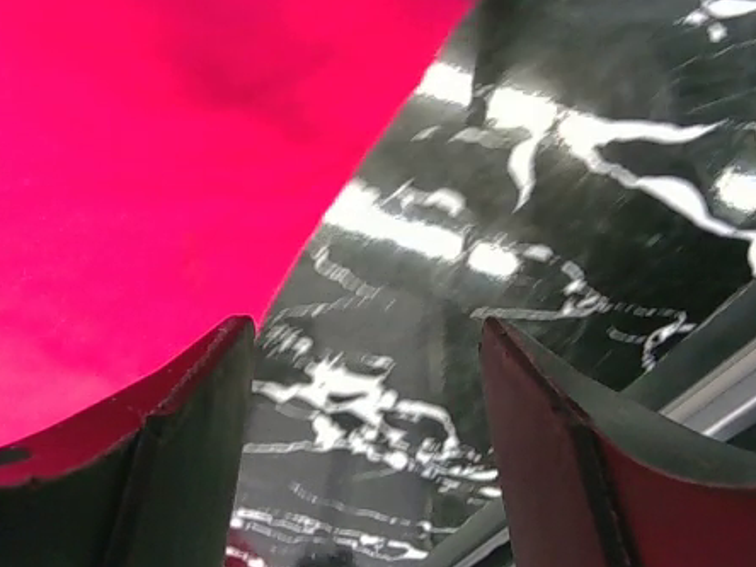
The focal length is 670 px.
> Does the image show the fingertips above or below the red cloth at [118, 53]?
below
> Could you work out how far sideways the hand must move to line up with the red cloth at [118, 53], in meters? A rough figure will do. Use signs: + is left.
0.06
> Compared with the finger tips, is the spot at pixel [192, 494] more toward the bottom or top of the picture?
bottom
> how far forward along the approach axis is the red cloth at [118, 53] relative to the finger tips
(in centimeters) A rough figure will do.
5
